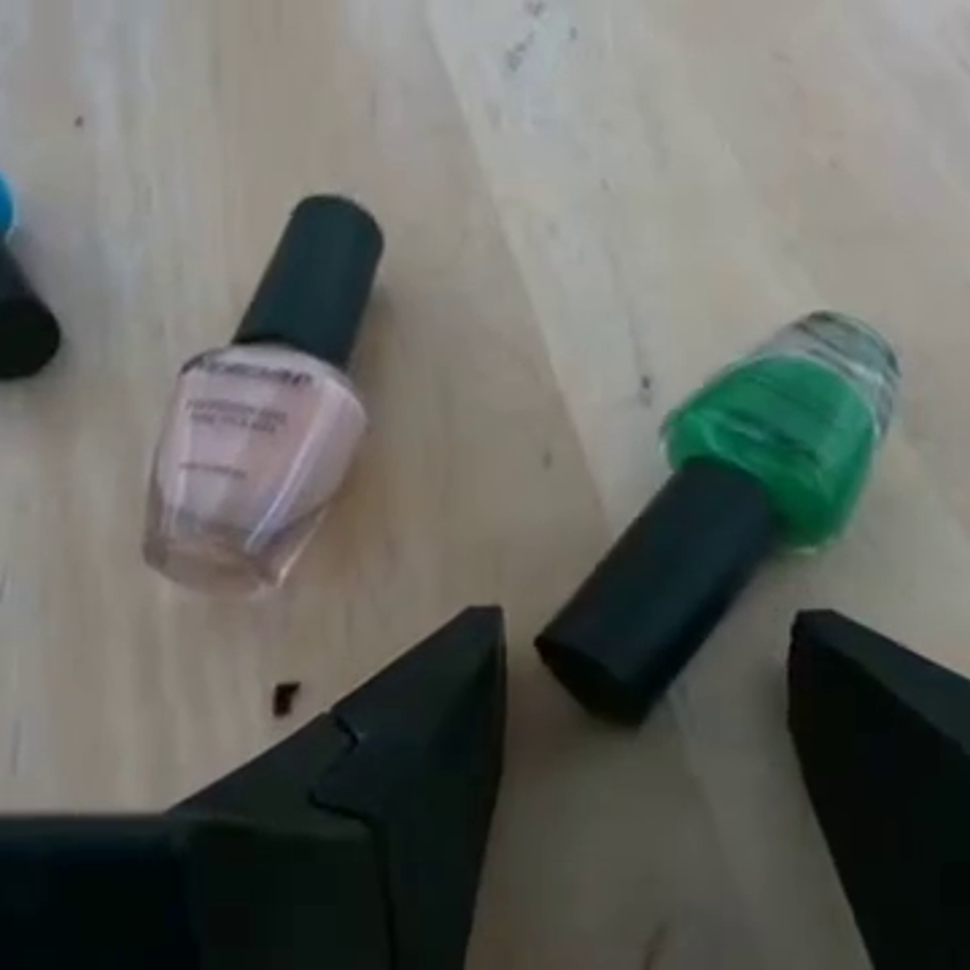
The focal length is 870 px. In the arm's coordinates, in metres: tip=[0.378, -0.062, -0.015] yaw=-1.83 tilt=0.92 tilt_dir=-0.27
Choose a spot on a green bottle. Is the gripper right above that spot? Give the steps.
Green bottle: at (777, 429)
Spot straight below the gripper: (640, 638)
Error right in the picture: about 0.016 m
Error up in the picture: about 0.021 m
Picture right, in the arm's axes = (cos(yaw), sin(yaw)) = (cos(-1.83), sin(-1.83)) = (-0.256, -0.967)
Picture up, in the arm's axes = (-sin(yaw), cos(yaw)) = (0.967, -0.256)
Move = error right * picture right + error up * picture up = 0.016 * (-0.256, -0.967) + 0.021 * (0.967, -0.256) = (0.016, -0.021) m
New position = tip + move = (0.378, -0.062) + (0.016, -0.021) = (0.394, -0.083) m
Distance to move = sqrt(0.016^2 + (-0.021)^2) = 0.026 m
Lined up (within 0.02 m)? 0.026 >= 0.02, so no
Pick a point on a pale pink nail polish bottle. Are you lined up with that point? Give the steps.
Pale pink nail polish bottle: at (268, 416)
Spot straight below the gripper: (640, 638)
Error right in the picture: about -0.047 m
Error up in the picture: about 0.025 m
Picture right, in the arm's axes = (cos(yaw), sin(yaw)) = (cos(-1.83), sin(-1.83)) = (-0.256, -0.967)
Picture up, in the arm's axes = (-sin(yaw), cos(yaw)) = (0.967, -0.256)
Move = error right * picture right + error up * picture up = -0.047 * (-0.256, -0.967) + 0.025 * (0.967, -0.256) = (0.036, 0.039) m
New position = tip + move = (0.378, -0.062) + (0.036, 0.039) = (0.414, -0.023) m
Distance to move = sqrt(0.036^2 + 0.039^2) = 0.053 m
Lined up (within 0.02 m)? 0.053 >= 0.02, so no
